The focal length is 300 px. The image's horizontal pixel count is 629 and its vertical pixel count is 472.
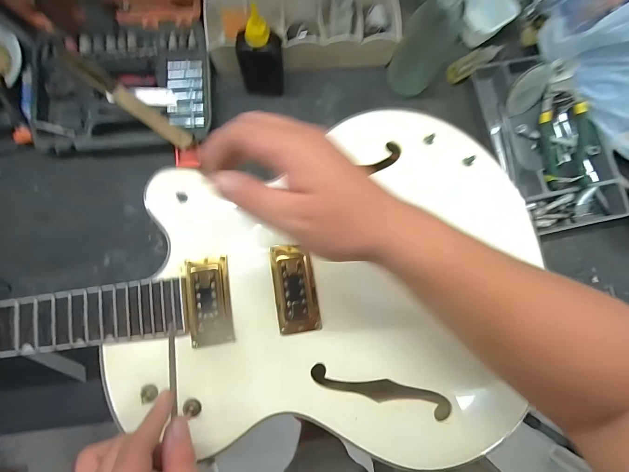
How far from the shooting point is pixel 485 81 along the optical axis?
468 millimetres

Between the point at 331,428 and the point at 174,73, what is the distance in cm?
51.1

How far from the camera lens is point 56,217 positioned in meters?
0.445

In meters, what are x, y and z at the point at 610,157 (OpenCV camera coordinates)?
(0.447, -0.119, 0.452)

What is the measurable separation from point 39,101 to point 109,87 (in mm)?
106

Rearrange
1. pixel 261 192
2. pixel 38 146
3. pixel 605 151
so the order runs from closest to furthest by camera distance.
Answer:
pixel 261 192 → pixel 38 146 → pixel 605 151

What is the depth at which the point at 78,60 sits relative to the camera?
427mm

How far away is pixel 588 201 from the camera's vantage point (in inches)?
16.97

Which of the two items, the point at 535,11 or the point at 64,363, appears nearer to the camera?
the point at 64,363

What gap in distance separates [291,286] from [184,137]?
0.855ft

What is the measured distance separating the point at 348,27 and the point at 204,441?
55.8 centimetres

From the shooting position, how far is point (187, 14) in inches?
17.41

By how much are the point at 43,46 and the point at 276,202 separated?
52.9 cm

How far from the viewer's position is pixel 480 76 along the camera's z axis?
1.520 ft

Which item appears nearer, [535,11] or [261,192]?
[261,192]

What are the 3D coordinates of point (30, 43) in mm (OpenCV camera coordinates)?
(-425, -289, 448)

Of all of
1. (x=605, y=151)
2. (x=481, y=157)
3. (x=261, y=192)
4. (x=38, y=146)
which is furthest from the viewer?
(x=605, y=151)

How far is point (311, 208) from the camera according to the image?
0.599ft

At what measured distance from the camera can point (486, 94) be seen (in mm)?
478

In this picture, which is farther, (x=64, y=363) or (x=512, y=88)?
(x=512, y=88)

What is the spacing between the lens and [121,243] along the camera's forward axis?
0.439 meters

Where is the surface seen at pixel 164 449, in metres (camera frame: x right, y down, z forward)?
(-0.117, 0.168, 0.235)

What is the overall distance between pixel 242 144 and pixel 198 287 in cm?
18.1
